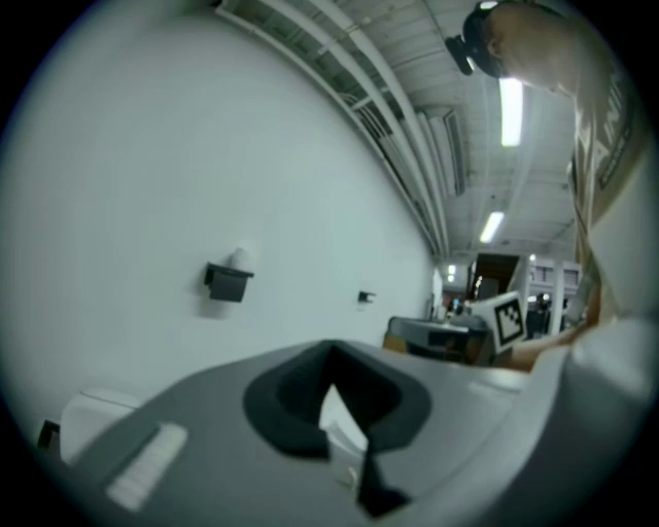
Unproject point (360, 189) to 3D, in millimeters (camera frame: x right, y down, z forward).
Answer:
(256, -625, 1239)

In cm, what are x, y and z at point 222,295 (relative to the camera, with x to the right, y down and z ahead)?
(-40.2, 12.3, 50.6)

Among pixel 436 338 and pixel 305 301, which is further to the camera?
pixel 305 301

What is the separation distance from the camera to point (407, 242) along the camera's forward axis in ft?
6.947

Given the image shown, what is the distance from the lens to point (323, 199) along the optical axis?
951mm

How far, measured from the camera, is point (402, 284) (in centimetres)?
208.4

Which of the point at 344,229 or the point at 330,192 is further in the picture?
the point at 344,229

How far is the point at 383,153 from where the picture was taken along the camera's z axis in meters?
1.333

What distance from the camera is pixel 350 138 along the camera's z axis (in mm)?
1106

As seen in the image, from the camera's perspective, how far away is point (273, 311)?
75.6 cm

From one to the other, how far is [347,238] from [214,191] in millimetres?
877

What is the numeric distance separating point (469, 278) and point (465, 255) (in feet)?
2.933

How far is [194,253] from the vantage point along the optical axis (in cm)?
48.8

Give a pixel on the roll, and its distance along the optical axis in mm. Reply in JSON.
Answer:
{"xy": [239, 257], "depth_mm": 548}

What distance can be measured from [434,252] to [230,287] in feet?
14.369

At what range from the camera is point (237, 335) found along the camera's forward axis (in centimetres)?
62.3

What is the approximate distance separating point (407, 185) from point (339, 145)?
1218 mm
